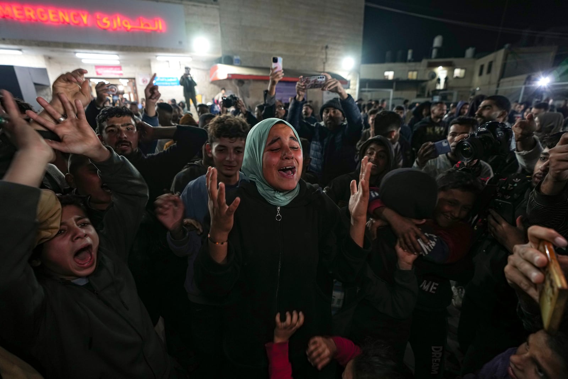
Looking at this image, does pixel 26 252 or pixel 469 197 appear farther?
pixel 469 197

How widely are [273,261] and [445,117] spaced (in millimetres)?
7392

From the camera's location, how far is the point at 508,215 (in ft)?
4.93

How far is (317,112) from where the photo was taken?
658 inches

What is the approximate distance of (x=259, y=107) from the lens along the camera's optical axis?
19.6 feet

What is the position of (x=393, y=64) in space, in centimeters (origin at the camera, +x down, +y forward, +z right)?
(-1676, 3428, 1468)

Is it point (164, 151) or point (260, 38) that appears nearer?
point (164, 151)

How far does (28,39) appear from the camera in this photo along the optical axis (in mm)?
10336

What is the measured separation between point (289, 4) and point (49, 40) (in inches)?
497

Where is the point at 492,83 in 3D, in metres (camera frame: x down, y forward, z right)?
(-10.36, 24.88, 20.35)

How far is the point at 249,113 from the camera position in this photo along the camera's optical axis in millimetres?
4719

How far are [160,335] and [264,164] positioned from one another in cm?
230

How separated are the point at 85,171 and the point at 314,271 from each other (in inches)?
63.4

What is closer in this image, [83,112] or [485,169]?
[83,112]

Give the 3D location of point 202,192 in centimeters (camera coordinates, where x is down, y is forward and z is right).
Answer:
(2, 187, -60)

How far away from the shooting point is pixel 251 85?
14258 millimetres

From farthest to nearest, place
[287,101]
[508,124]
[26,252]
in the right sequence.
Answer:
[287,101] > [508,124] > [26,252]

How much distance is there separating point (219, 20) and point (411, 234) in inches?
633

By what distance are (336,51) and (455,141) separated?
18304mm

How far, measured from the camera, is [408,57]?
37344 millimetres

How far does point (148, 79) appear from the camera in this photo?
1277 centimetres

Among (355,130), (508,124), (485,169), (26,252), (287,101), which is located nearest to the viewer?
(26,252)

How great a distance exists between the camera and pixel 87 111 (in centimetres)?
334
